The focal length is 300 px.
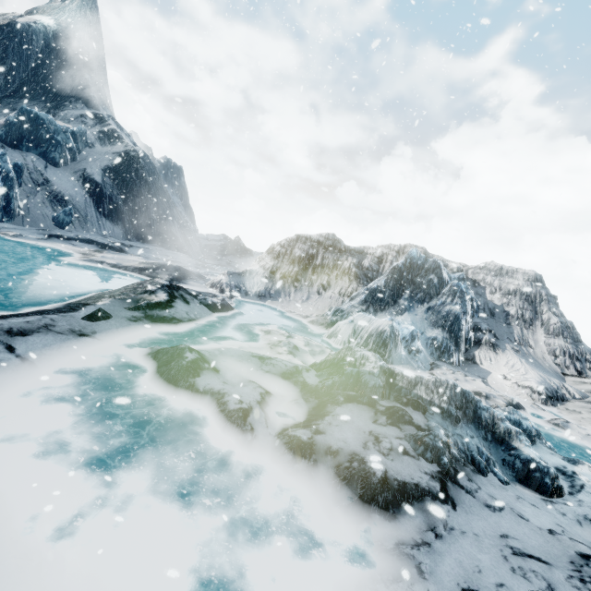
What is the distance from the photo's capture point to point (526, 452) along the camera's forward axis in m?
5.52

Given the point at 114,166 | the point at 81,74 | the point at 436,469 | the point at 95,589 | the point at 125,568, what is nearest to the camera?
the point at 95,589

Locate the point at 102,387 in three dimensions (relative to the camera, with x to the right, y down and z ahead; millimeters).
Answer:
(-3506, 1665, 5355)

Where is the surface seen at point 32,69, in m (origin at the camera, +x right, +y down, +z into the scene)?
(-33.76, -29.01, 37.97)

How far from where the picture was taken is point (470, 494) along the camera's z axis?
438cm

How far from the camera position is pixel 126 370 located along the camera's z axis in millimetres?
6086

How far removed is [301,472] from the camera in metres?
4.24

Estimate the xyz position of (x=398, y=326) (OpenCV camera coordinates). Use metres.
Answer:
(4.65, 1.40, 13.34)

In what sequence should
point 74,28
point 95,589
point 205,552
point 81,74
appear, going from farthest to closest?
1. point 74,28
2. point 81,74
3. point 205,552
4. point 95,589

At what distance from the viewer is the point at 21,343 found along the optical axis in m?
5.47

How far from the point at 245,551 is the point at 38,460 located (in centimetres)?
270

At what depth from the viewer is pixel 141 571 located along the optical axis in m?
2.74

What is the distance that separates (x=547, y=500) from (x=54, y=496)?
7.07 meters

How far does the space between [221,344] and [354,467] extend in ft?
17.5

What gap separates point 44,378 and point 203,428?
112 inches

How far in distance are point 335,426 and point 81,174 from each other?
35.5m

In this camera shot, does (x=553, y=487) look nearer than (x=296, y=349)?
Yes

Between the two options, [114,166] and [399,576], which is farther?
[114,166]

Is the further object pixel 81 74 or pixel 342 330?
pixel 81 74

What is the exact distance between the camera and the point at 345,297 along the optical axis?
18047mm

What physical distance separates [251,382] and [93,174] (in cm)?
3377

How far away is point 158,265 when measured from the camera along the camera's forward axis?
17.2 m

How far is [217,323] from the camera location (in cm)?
1086
